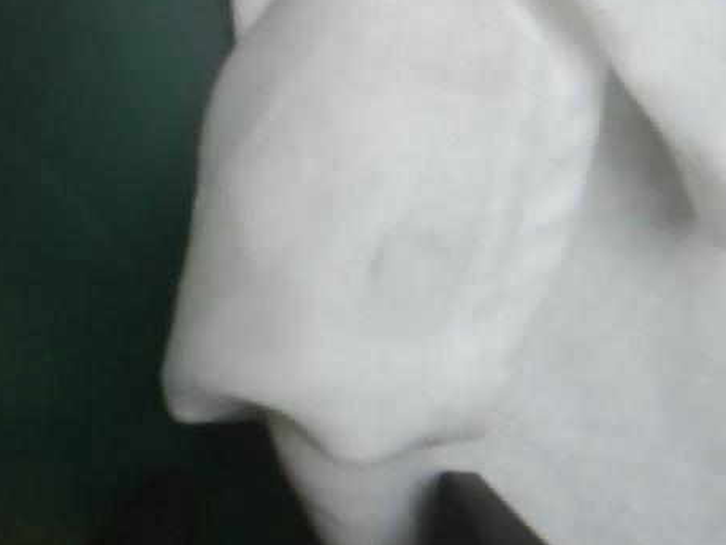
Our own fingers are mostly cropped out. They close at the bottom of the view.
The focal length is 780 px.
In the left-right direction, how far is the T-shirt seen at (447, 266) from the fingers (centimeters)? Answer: 1.7 right
